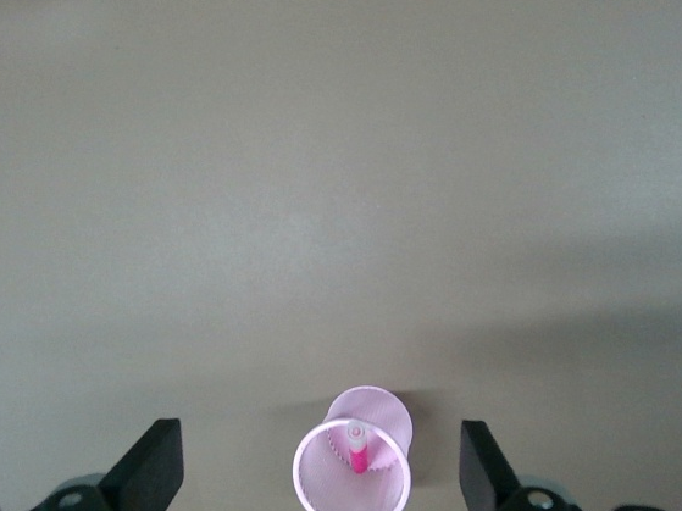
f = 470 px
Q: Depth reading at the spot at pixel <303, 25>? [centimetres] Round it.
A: roughly 45 cm
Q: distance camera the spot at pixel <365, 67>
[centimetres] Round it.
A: roughly 44 cm
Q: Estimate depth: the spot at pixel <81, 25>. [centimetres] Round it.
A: roughly 49 cm
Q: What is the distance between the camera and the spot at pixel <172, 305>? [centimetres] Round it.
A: roughly 48 cm
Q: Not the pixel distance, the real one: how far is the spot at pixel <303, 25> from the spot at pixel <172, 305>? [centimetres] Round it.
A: roughly 30 cm
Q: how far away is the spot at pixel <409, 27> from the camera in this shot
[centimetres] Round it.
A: roughly 43 cm
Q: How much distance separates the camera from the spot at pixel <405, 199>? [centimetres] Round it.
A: roughly 43 cm
